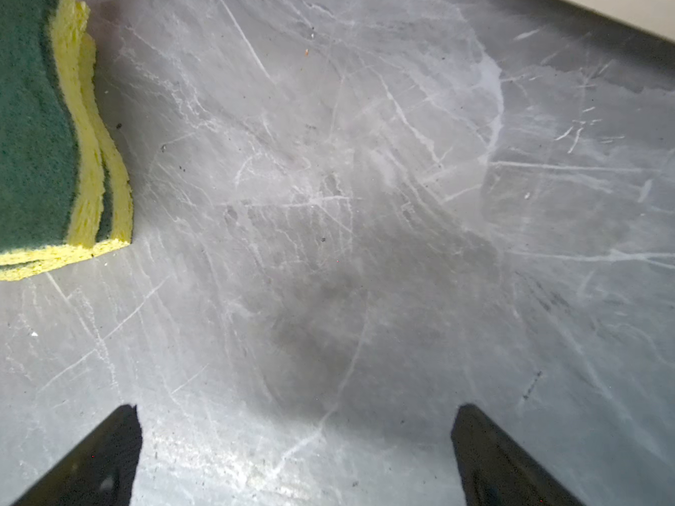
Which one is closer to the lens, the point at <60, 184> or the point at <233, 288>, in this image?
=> The point at <60, 184>
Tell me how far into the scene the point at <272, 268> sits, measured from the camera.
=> 15.8 centimeters
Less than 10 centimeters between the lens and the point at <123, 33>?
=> No
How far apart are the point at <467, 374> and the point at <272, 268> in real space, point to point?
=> 9.5 centimeters
